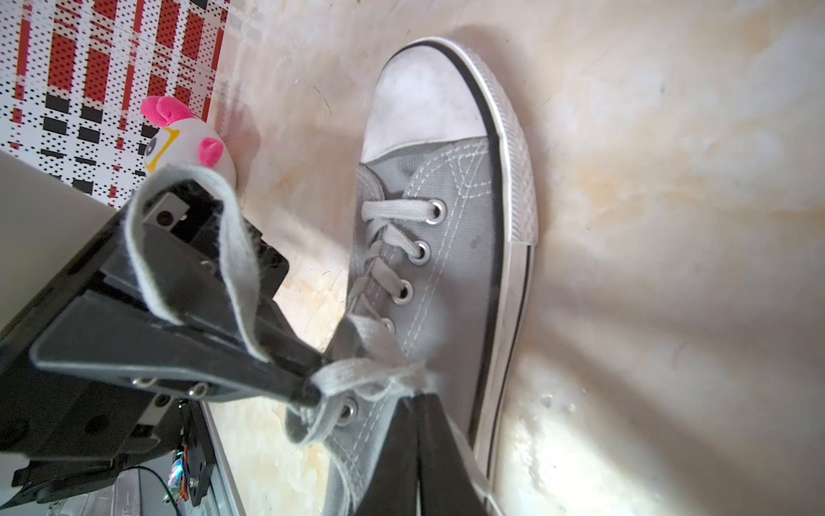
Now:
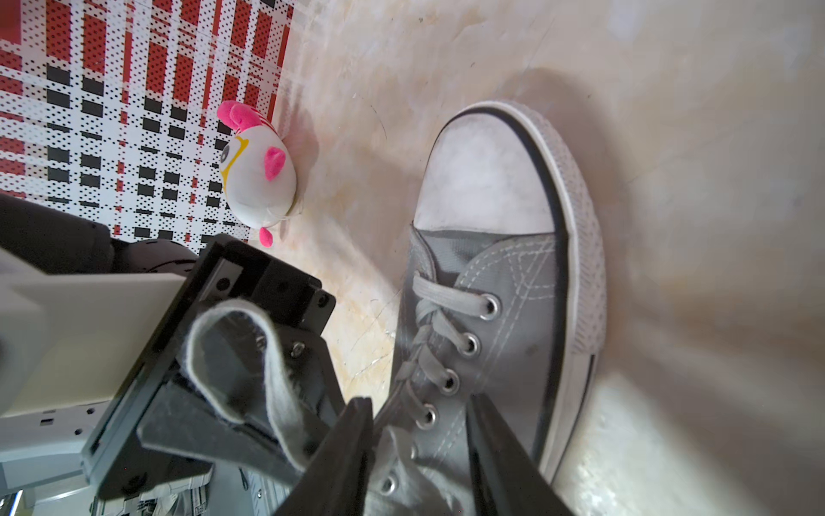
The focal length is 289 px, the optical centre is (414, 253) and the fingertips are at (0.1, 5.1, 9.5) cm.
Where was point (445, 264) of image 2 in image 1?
[392, 186]
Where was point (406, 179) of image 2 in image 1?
[354, 145]
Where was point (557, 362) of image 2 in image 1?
[498, 251]
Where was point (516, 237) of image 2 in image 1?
[454, 142]
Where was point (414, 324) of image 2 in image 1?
[366, 243]
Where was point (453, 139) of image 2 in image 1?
[393, 71]
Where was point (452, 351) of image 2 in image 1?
[404, 259]
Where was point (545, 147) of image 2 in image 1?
[473, 67]
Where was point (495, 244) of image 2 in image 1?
[437, 150]
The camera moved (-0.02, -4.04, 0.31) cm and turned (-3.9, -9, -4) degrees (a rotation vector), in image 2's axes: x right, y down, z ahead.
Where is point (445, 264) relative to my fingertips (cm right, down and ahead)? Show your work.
In image 1: (392, 186)
Lens distortion: small
With the camera's turn undone = (392, 186) rotated by (3.9, 9, 4) degrees = (443, 165)
Disparity in y = 165 - 264 = -99 px
Pixels from centre = 165 - 253 = -88 px
Depth = (focal length × move down - pixels from centre × move ahead) / disparity = (289 × (-4.04) - (-88) × 0.31) / (-99) = (-1167.56 - (-27.28)) / (-99) = -1140.28 / (-99) = 11.5 cm
Right of the camera = (x - centre x) × depth / focal length = (445 - 414) × 11.5 / 289 = 1.2 cm
Down from the camera = (y - centre y) × depth / focal length = (264 - 253) × 11.5 / 289 = 0.4 cm
Offset = (right, down, depth) - fingertips = (1.2, 0.4, 11.5) - (0.1, 5.1, 9.5) = (1.1, -4.7, 2.0) cm
Between the fingers? no
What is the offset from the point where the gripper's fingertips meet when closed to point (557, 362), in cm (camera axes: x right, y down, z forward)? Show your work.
In image 1: (498, 251)
Lens distortion: small
With the camera's turn undone = (498, 251) rotated by (3.9, 9, 4) degrees = (551, 238)
Disparity in y = 238 - 362 = -124 px
Pixels from centre = 238 - 253 = -15 px
Depth = (focal length × move down - pixels from centre × move ahead) / disparity = (289 × (-4.04) - (-15) × 0.31) / (-124) = (-1167.56 - (-4.65)) / (-124) = -1162.91 / (-124) = 9.4 cm
Right of the camera ≈ 4.7 cm
Down from the camera ≈ 3.3 cm
Offset = (right, down, depth) - fingertips = (4.7, 3.3, 9.4) - (0.1, 5.1, 9.5) = (4.6, -1.8, -0.1) cm
Between the fingers? maybe
